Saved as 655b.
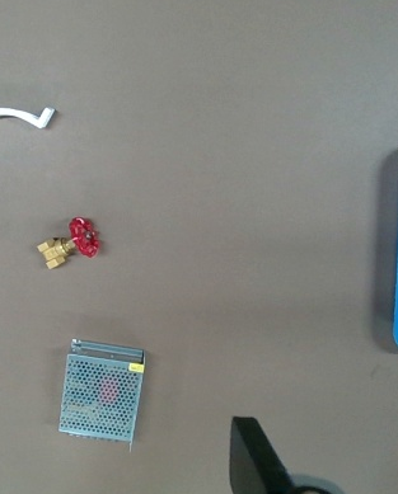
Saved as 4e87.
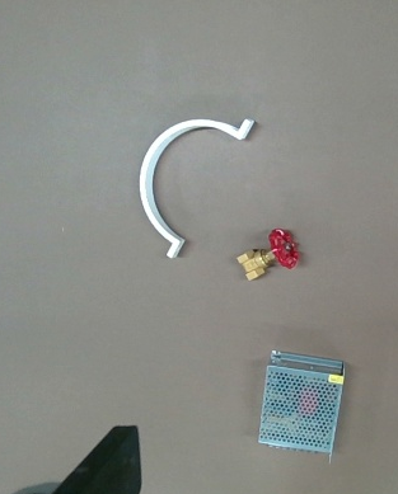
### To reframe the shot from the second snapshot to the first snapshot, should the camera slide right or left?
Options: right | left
right

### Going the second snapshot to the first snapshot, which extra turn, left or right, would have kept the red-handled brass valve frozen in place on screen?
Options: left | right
left

